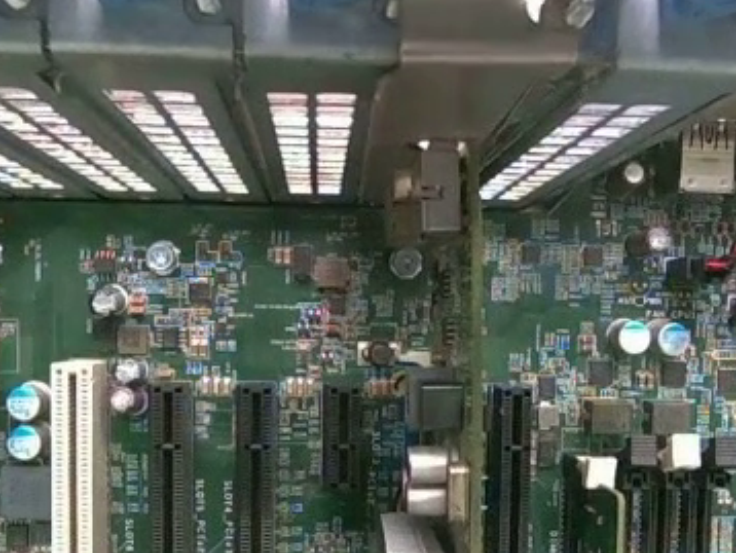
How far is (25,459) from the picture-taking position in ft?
0.617

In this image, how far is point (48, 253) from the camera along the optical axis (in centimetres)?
19.6

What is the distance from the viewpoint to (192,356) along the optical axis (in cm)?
19.5

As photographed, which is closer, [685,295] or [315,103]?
[315,103]

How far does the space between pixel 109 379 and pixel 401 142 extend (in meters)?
0.100

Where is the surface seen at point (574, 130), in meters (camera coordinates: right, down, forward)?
(0.031, -0.021, 0.122)

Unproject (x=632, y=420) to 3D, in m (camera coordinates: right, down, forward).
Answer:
(0.066, 0.036, 0.198)

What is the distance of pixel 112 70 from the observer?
0.320 feet

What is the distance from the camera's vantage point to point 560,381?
0.199 meters

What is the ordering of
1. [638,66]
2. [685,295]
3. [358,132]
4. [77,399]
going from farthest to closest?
[685,295], [77,399], [358,132], [638,66]

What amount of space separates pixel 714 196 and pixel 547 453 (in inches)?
3.00

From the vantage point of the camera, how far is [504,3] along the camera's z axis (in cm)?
9.2

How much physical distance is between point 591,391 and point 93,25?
0.150 metres

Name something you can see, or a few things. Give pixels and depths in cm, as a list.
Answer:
- green motherboard (276,352): 19.6 cm

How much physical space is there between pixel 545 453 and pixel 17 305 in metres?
0.133

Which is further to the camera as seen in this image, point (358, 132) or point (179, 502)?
point (179, 502)

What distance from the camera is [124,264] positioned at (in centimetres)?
19.6

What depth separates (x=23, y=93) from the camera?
10.7cm
